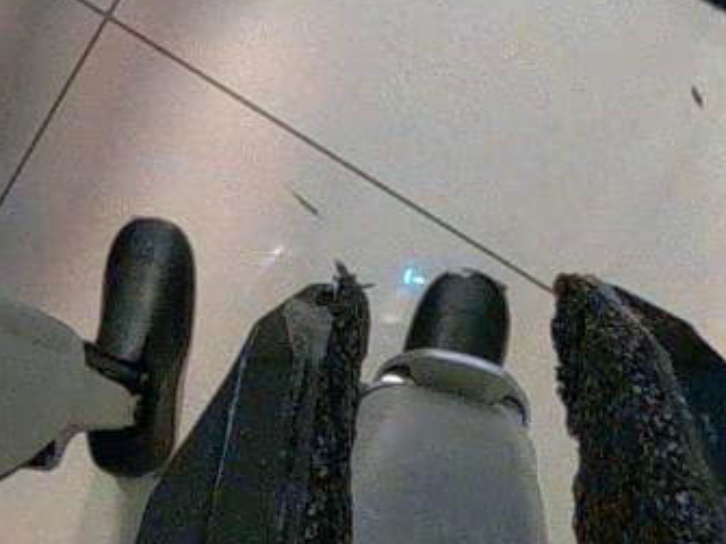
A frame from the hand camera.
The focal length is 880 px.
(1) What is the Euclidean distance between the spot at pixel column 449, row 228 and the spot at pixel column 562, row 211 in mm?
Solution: ~84 mm
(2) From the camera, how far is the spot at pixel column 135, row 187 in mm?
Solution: ~692 mm
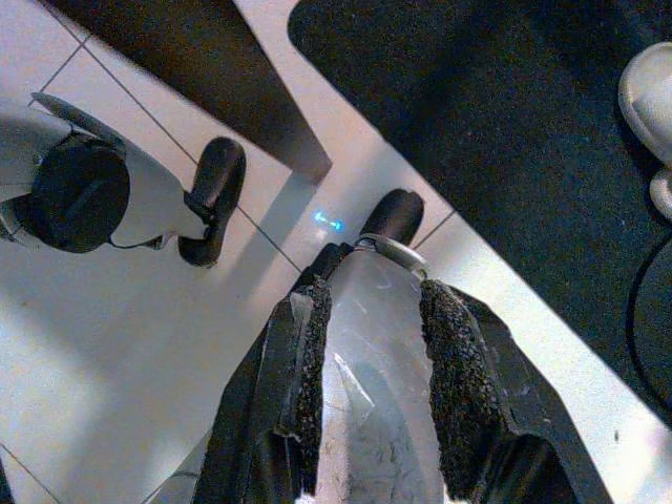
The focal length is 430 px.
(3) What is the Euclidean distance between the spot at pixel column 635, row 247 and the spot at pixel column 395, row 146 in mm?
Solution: ~358 mm
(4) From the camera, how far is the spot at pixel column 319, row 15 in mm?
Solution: ~617 mm
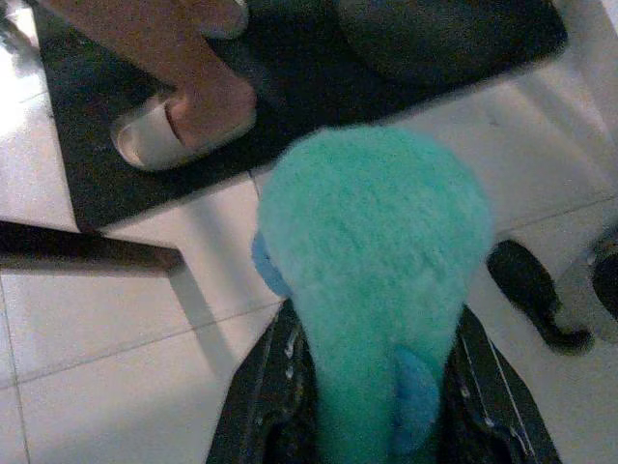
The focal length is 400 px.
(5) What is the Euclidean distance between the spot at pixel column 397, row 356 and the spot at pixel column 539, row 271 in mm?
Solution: ~611 mm
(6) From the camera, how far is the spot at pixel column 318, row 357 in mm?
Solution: ~69 mm
